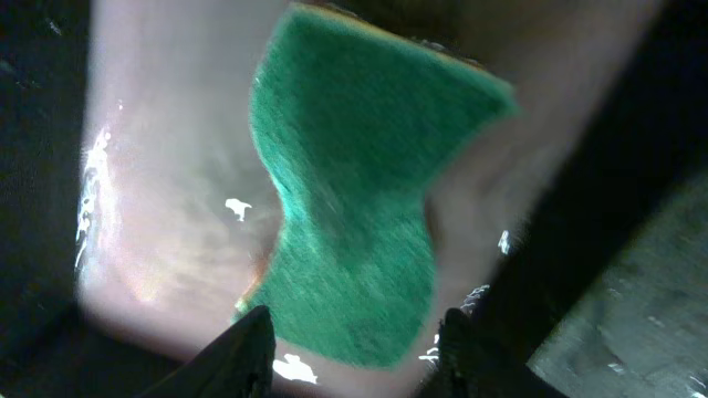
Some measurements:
> Determine the lateral and vertical displacement of the end effector required to align it with the sponge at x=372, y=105 in the tool frame. Report lengths in m. Round it. Use a full sentence.
Aligning the claw with the sponge in the gripper's own frame takes 0.01 meters to the right and 0.05 meters up.
> What's the depth to the sponge? Report lengths in m. Round it. Use a full sentence.
The distance between the lens and the sponge is 0.10 meters.
